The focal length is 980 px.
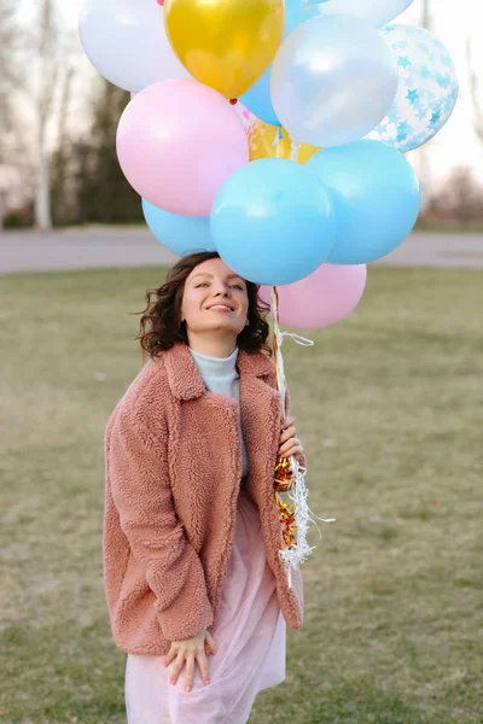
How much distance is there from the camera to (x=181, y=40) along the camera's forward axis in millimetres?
2070

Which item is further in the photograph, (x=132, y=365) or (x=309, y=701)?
(x=132, y=365)

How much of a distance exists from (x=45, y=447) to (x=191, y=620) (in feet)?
12.4

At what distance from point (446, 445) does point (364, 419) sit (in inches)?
29.2

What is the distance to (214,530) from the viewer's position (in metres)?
2.15

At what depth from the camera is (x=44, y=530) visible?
4.46 meters

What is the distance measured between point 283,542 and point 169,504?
29cm

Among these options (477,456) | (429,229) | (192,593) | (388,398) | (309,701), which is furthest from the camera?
(429,229)

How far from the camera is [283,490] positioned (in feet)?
7.20

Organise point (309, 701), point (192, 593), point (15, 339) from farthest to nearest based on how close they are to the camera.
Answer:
point (15, 339)
point (309, 701)
point (192, 593)

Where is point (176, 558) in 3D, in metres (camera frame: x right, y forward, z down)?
(-0.14, 2.08, 0.41)

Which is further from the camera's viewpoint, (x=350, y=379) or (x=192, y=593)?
(x=350, y=379)

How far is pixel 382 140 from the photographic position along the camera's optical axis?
97.6 inches

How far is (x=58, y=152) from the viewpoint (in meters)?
32.5

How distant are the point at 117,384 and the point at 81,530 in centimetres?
294

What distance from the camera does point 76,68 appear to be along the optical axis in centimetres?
2972

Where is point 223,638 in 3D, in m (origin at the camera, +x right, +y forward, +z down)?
(-0.04, 2.20, 0.62)

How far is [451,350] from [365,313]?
2531 millimetres

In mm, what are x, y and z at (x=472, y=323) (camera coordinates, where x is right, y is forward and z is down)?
(2449, 10414, -403)

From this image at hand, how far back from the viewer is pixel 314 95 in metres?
2.07

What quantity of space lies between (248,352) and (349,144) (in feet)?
1.73

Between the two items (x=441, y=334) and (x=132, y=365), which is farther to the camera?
(x=441, y=334)

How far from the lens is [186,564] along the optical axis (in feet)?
6.89
